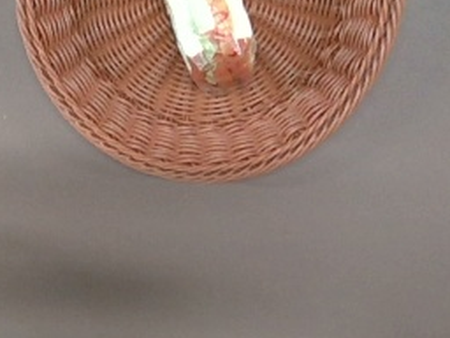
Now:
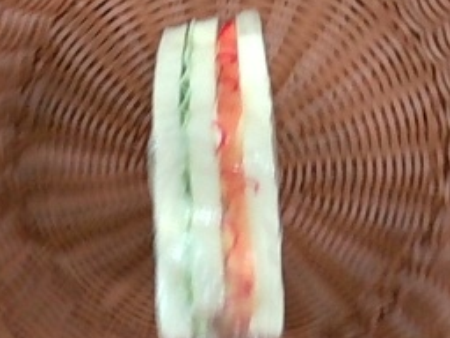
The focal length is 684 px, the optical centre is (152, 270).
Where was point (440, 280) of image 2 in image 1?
[359, 18]
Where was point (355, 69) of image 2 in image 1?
out of view
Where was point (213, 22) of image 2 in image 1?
out of view
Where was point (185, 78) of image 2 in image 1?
out of view
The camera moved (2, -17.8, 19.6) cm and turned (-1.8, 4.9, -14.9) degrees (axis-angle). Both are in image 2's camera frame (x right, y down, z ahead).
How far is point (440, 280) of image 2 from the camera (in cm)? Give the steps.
Match in image 1: (359, 18)
Lens distortion: small
Corrected for the turn = (359, 18) rotated by (1.8, -4.9, 14.9) degrees = (358, 54)
Parallax in y = 54 - 280 = -226 px
Pixels from centre = 54 - 270 = -216 px
Depth = (focal length × move down - pixels from centre × move ahead) / parallax = (684 × (-17.8) - (-216) × 19.6) / (-226) = (-12175.2 - (-4233.6)) / (-226) = -7941.6 / (-226) = 35.1 cm
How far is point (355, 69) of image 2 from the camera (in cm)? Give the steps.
Match in image 1: out of view, so can't triangulate
Depth ≈ 32.9 cm
